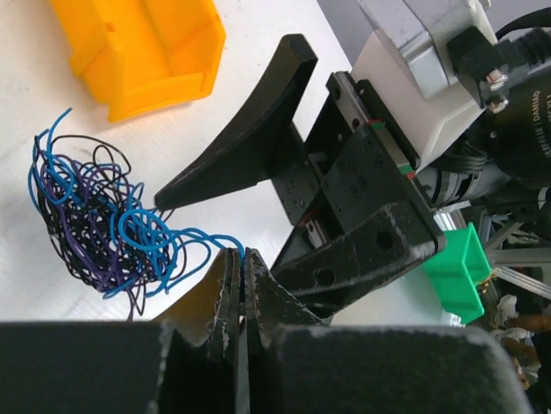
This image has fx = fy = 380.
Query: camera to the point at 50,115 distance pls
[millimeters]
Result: around 287 mm
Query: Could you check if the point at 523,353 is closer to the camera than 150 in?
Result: yep
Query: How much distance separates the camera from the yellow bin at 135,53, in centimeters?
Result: around 35.2 cm
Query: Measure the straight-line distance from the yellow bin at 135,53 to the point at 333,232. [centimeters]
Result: around 27.4 cm
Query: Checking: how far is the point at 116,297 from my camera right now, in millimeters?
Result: around 308 mm
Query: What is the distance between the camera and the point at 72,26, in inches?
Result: around 11.3 in
